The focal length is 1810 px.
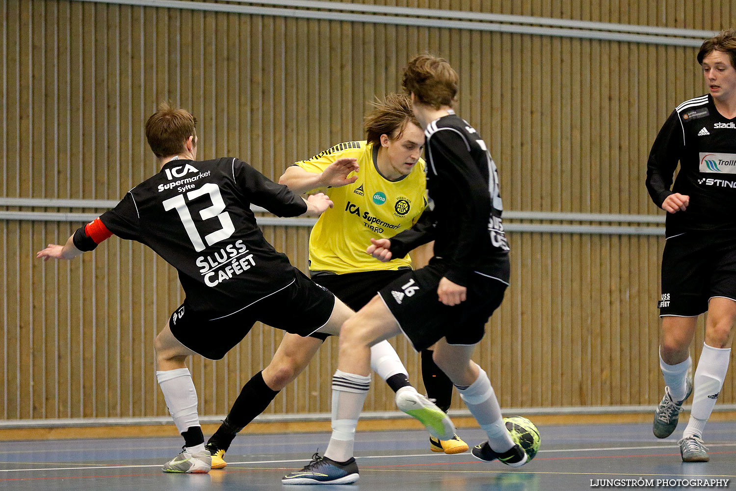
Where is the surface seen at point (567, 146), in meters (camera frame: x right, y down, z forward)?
(2.11, -1.04, 19.08)

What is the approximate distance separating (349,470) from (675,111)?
11.5 ft

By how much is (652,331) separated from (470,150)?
12667 millimetres

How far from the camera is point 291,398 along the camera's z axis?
17.1 meters

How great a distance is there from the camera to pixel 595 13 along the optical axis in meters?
19.3

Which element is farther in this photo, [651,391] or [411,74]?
[651,391]

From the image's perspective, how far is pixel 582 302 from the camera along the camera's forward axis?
19.0 metres

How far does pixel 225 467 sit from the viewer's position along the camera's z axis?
31.1 ft

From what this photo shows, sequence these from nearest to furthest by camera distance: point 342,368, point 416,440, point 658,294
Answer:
point 342,368 < point 416,440 < point 658,294

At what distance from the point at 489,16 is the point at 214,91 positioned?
324 cm

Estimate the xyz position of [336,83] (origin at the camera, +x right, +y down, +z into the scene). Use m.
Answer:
(-0.31, -1.60, 17.80)

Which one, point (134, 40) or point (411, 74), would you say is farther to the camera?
point (134, 40)

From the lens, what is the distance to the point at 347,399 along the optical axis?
7270mm

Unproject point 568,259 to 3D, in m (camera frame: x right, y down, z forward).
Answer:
(2.11, 0.15, 19.00)

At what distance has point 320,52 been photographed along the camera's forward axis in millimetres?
17656

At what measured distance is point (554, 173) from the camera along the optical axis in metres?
19.0

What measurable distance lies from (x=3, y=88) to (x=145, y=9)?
1.60 m

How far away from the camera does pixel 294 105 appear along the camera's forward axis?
57.4ft

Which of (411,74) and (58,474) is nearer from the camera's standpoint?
(411,74)

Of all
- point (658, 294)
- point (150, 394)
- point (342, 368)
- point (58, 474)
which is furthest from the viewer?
point (658, 294)

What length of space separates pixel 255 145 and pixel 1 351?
319 centimetres

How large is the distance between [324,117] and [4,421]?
4407 millimetres

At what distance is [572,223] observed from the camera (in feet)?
62.5
